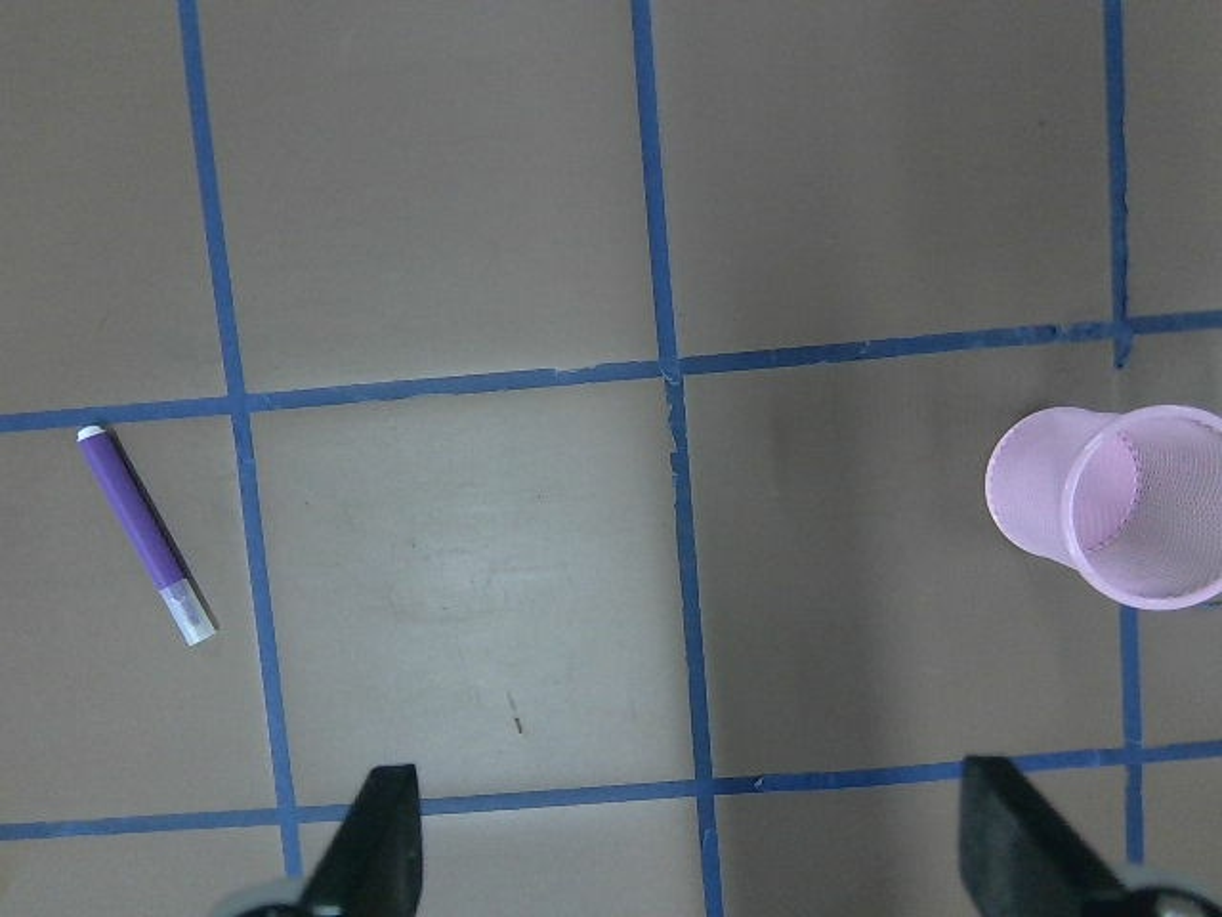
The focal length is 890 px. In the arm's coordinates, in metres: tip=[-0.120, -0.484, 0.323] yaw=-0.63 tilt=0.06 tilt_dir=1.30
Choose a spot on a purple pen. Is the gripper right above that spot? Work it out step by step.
Purple pen: at (146, 533)
Going straight down, the gripper lands at: (656, 531)
Gap right in the image ≈ -0.286 m
Gap up in the image ≈ 0.003 m
Image right, in the arm's axes = (cos(yaw), sin(yaw)) = (cos(-0.63), sin(-0.63)) = (0.808, -0.589)
Image up, in the arm's axes = (-sin(yaw), cos(yaw)) = (0.589, 0.808)
Move = gap right × image right + gap up × image up = -0.286 × (0.808, -0.589) + 0.003 × (0.589, 0.808) = (-0.229, 0.171) m
Target = tip + move = (-0.120, -0.484) + (-0.229, 0.171) = (-0.349, -0.313) m
Distance to move = √((-0.229)² + 0.171²) = 0.286 m
Lined up (within 0.02 m)? 0.286 ≥ 0.02, so no
